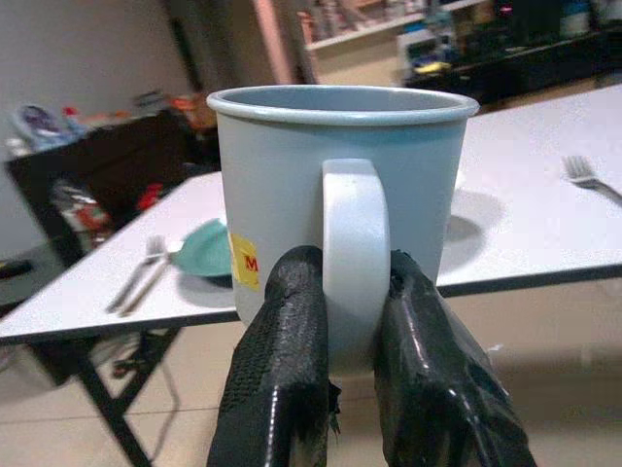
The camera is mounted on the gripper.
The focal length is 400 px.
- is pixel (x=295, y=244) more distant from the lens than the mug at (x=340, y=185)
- yes
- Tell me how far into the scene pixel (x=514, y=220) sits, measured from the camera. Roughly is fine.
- Roughly 45 centimetres.
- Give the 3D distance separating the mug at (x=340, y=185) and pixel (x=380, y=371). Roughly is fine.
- Around 4 centimetres.
